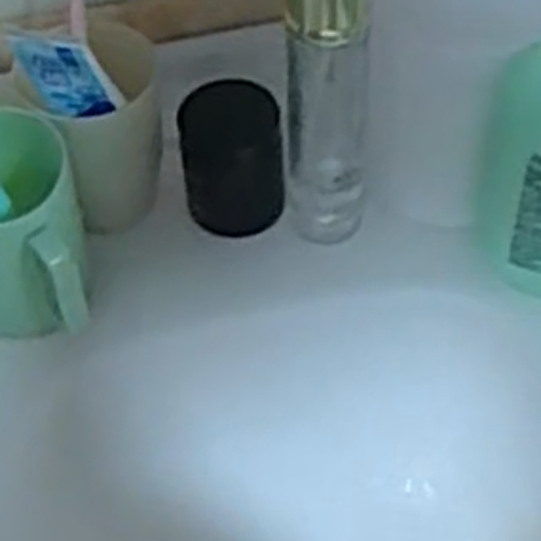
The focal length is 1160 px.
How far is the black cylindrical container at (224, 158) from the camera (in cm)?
66.4
